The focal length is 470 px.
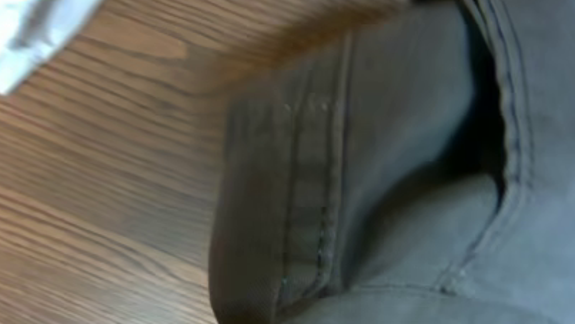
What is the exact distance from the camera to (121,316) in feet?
0.94

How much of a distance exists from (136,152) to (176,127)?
29 millimetres

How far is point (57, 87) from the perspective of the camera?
0.857 feet

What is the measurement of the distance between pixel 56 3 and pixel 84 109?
2.29 inches

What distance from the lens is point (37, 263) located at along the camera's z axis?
28.2 cm

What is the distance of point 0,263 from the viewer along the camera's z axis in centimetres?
28.3

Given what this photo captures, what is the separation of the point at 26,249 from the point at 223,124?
0.15 meters

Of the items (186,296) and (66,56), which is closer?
(66,56)

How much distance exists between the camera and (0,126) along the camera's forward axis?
26.6 cm

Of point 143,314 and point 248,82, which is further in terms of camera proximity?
point 143,314

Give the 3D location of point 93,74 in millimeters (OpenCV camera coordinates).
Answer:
(-111, -50, 260)

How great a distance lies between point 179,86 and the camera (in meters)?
0.26

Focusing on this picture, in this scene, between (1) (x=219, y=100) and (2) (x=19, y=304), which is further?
(2) (x=19, y=304)

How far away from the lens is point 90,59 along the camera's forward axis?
0.26 meters

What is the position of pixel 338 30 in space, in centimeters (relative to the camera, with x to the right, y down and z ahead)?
(2.7, -6.9, 25.4)

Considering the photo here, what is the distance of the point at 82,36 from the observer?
25.6 cm

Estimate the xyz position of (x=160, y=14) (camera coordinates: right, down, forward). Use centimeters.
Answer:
(-7.0, -8.0, 25.4)

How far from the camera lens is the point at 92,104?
0.26 m

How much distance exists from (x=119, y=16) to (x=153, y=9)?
0.02 meters

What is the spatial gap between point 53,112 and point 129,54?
0.189 ft

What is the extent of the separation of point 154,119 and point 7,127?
9.1cm
